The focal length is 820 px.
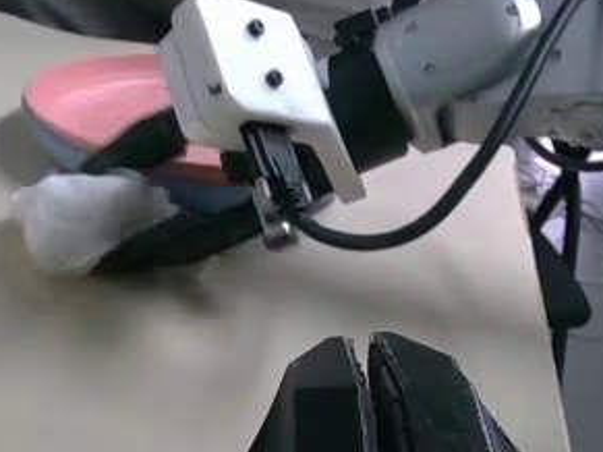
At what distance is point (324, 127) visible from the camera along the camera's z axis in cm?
28.8

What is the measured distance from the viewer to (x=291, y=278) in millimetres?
355

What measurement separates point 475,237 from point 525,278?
0.04 m

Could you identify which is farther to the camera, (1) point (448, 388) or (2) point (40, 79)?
(2) point (40, 79)

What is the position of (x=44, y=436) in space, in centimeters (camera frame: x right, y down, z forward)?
(-7.9, 6.5, 24.6)

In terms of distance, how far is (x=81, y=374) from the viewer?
276 millimetres

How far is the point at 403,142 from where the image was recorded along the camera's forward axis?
32.2 cm

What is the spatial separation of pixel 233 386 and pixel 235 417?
0.02 m

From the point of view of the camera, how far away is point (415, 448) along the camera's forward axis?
6.9 centimetres

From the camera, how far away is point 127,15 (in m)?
0.82

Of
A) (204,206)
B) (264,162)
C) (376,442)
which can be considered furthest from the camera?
(204,206)

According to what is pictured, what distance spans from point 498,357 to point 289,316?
0.09 meters

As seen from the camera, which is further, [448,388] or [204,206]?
[204,206]

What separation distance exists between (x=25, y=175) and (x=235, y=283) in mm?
130

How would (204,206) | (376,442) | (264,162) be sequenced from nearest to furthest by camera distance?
1. (376,442)
2. (264,162)
3. (204,206)

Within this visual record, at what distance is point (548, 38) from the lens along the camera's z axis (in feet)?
0.96

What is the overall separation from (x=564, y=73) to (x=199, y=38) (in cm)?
12.8

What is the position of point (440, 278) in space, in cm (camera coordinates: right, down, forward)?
(6.4, 2.5, 37.8)

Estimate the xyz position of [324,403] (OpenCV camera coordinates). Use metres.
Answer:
(0.002, 0.017, 0.075)

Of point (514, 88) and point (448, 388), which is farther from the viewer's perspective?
point (514, 88)

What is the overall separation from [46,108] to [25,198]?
0.14 m

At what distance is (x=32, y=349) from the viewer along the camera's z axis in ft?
0.93

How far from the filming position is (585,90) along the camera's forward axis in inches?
11.39
